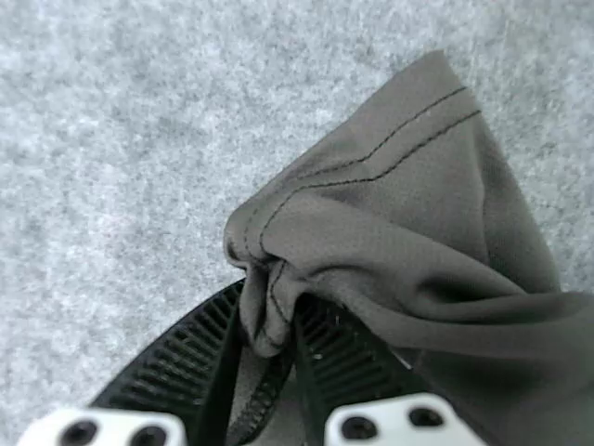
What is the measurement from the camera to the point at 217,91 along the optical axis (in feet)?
0.342

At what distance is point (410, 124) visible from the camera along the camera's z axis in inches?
4.03

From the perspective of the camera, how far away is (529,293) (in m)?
0.108

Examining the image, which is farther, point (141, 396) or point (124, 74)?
point (124, 74)

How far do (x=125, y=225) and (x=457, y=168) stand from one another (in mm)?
84

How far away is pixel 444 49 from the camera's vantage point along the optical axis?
102 millimetres

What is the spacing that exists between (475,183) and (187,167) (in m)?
0.071

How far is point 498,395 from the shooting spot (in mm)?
110

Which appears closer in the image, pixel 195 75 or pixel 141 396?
pixel 141 396

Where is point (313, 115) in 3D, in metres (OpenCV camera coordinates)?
(0.007, -0.025, 0.105)

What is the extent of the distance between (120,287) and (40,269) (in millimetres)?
22

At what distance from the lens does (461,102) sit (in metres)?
0.102

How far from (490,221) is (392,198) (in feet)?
0.084

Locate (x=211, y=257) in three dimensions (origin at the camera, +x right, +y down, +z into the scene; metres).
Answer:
(-0.020, 0.010, 0.110)

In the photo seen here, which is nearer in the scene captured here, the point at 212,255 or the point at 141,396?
the point at 141,396

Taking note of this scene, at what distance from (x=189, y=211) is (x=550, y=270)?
9.3 cm

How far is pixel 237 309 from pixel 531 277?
7.4 cm

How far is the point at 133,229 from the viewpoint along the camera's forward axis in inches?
4.30

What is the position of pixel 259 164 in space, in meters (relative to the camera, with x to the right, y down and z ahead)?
(-0.007, -0.014, 0.107)

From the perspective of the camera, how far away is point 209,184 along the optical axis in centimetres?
10.8

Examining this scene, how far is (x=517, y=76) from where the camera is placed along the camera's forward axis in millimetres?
103
